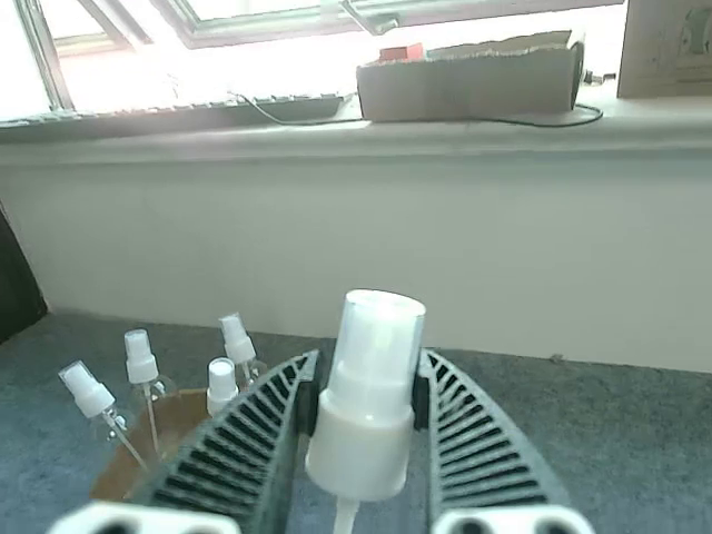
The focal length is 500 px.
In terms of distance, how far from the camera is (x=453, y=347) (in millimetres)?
569

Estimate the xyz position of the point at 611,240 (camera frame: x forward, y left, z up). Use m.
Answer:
(0.458, -0.220, 0.024)

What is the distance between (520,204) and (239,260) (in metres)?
0.332

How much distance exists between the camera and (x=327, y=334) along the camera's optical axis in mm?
619

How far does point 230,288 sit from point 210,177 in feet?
0.480

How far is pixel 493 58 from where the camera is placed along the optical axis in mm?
380

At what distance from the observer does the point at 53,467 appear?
482 mm

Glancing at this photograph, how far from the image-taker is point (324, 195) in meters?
0.527

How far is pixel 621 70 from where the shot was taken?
416 millimetres

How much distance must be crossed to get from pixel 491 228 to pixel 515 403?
17.0 centimetres

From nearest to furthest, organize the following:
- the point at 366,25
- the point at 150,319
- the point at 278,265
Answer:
the point at 278,265 < the point at 150,319 < the point at 366,25

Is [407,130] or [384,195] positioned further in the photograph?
[384,195]

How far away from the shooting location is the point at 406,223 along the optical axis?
513mm

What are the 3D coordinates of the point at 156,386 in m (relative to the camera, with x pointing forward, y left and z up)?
(0.430, 0.182, -0.102)

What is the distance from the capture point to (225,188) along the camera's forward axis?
1.844ft

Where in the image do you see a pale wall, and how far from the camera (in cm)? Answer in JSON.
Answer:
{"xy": [501, 246], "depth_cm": 49.3}

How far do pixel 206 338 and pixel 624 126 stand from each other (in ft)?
1.710

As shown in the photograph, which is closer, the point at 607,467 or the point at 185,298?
the point at 607,467
